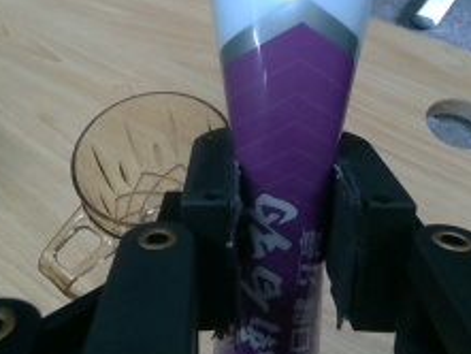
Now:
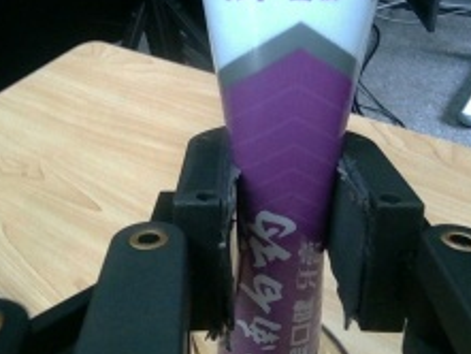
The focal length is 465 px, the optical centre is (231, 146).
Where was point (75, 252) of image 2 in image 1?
[40, 94]
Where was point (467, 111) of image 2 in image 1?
[422, 14]
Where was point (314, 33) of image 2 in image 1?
moved
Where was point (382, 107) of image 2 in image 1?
hidden
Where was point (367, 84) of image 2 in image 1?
out of view
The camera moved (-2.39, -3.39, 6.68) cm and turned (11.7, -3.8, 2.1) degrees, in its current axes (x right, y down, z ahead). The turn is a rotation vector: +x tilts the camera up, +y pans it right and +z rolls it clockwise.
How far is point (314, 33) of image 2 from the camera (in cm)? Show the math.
Same point in image 1: it moved, so can't triangulate
Estimated depth ≈ 7.2 cm
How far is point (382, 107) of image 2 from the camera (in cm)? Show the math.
Same point in image 1: hidden, so can't triangulate
Estimated depth ≈ 132.4 cm
